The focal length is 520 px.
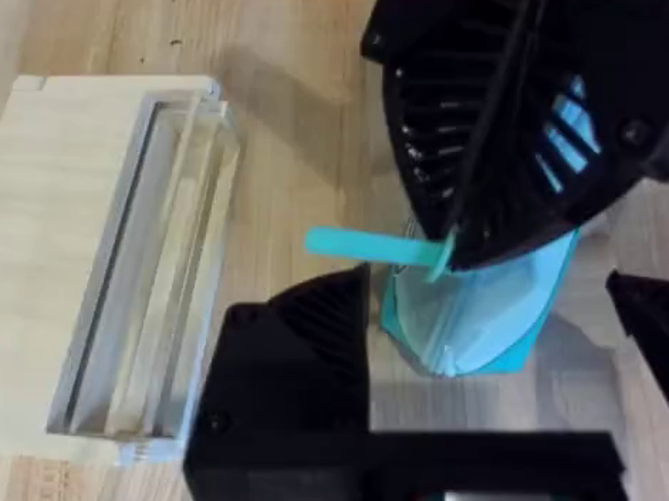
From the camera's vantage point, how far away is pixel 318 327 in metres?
0.162

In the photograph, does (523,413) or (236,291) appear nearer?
(523,413)

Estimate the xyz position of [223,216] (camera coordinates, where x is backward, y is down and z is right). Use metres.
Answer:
(-0.299, -0.019, -0.062)

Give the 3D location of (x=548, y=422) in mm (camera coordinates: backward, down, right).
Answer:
(-256, 88, 110)

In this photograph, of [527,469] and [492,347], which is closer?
[527,469]

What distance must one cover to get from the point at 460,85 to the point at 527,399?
0.601 ft

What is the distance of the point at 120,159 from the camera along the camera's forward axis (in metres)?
0.259

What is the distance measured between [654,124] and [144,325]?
0.235 m

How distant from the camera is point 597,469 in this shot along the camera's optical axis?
0.098 metres

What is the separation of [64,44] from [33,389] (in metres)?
0.247

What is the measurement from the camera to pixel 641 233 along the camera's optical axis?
0.286 m

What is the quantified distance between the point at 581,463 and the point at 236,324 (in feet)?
0.324

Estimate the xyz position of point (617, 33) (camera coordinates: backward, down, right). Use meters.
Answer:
(-0.105, -0.046, 0.059)

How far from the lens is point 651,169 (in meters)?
0.107

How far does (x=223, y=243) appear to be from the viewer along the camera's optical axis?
30.2cm

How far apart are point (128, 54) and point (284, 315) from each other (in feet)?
0.897

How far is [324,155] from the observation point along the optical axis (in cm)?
31.9

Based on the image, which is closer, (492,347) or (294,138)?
(492,347)

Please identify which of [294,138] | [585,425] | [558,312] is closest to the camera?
[585,425]

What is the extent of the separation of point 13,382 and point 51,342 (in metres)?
0.021

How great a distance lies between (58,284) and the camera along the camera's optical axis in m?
0.239

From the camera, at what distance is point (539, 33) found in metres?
0.123

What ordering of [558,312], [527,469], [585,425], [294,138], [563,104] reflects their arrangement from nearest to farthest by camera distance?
[527,469], [563,104], [585,425], [558,312], [294,138]
